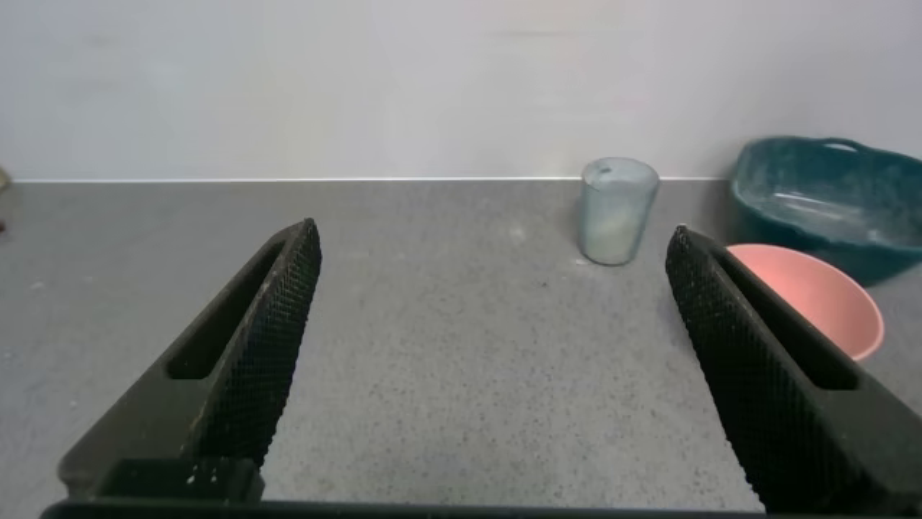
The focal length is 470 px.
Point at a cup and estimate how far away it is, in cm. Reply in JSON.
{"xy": [620, 212], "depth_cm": 51.4}
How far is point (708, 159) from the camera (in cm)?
67.2
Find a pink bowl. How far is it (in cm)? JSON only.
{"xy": [816, 294], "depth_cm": 44.6}
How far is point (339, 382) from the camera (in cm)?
47.4
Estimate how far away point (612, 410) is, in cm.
42.6
